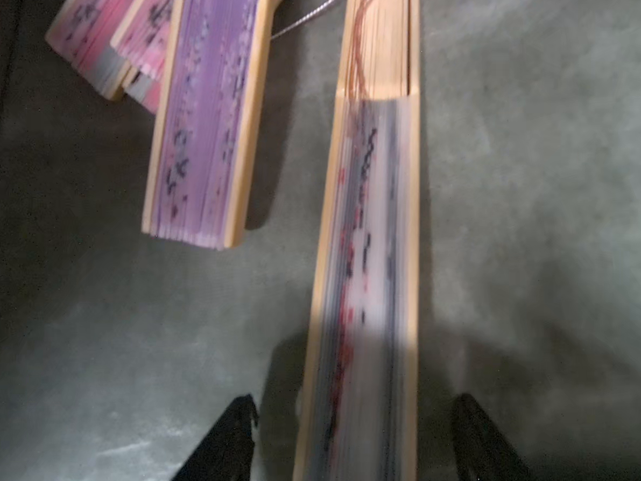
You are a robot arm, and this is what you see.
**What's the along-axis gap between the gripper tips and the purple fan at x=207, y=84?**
About 4.2 centimetres.

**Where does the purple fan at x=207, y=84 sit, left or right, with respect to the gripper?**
From what I can see, left.

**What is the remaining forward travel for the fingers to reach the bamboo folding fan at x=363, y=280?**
Estimated 1.7 centimetres.

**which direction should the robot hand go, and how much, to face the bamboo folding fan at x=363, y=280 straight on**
0.3 centimetres right and 2.8 centimetres up in the gripper's own frame.

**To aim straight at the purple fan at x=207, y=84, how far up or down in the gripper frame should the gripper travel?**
Moving 7.2 centimetres up aligns it.

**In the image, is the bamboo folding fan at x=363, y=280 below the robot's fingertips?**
No.

